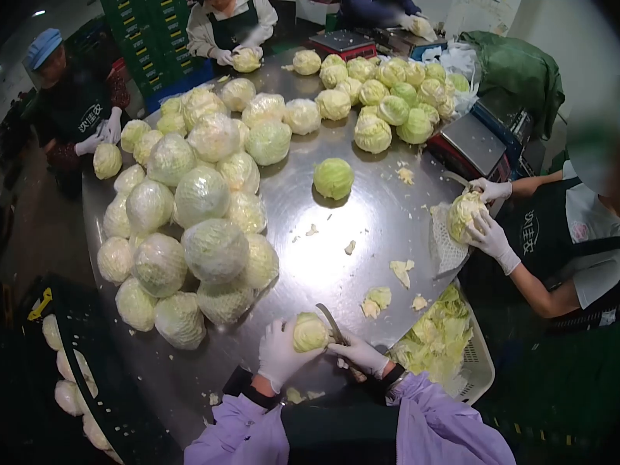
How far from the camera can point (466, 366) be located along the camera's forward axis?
0.800m

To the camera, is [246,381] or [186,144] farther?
[186,144]

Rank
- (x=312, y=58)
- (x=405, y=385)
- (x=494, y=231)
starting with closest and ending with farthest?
1. (x=405, y=385)
2. (x=494, y=231)
3. (x=312, y=58)

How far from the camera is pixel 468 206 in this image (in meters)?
0.537

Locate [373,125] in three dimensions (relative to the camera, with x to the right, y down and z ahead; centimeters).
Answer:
(18.9, -31.9, 64.3)

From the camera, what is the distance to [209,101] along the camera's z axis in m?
0.557

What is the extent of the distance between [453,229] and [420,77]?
588mm

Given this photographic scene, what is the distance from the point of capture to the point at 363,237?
0.634 metres

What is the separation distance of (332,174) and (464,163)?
48.3 centimetres

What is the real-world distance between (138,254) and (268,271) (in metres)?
0.290

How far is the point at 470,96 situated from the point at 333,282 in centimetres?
115.9

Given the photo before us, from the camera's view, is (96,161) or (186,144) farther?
(96,161)

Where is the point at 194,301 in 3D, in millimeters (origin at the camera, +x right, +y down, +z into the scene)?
(-255, 152, 465)

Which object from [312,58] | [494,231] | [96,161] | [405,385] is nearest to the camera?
[405,385]

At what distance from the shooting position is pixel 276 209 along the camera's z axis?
667 millimetres

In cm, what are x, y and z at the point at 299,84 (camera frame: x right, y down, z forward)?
(-4.9, -67.9, 94.1)

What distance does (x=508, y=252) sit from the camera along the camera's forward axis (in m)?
0.477

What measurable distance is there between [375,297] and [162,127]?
872 mm

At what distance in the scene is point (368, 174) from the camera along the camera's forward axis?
27.76 inches

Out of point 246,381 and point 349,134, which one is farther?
point 349,134

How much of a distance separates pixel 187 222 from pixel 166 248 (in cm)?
7.1

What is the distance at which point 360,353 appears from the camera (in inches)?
17.00

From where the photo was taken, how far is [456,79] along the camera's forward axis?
85.0 centimetres
